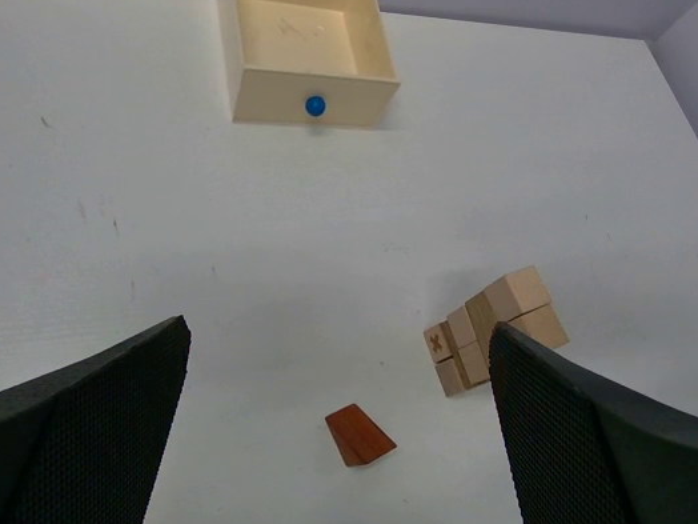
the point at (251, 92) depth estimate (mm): 469
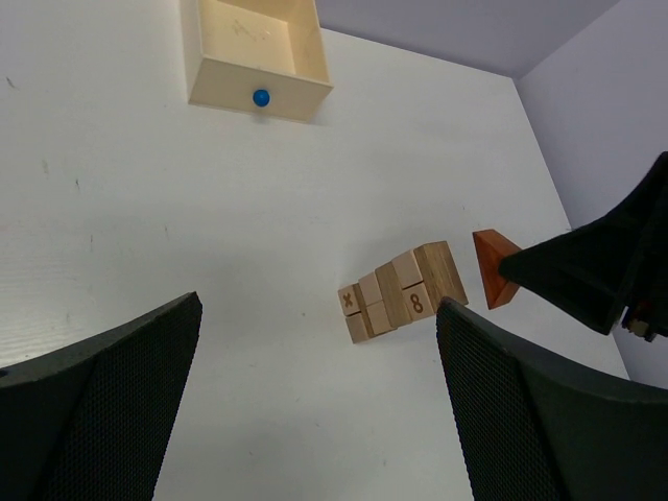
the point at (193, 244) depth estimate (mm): 405
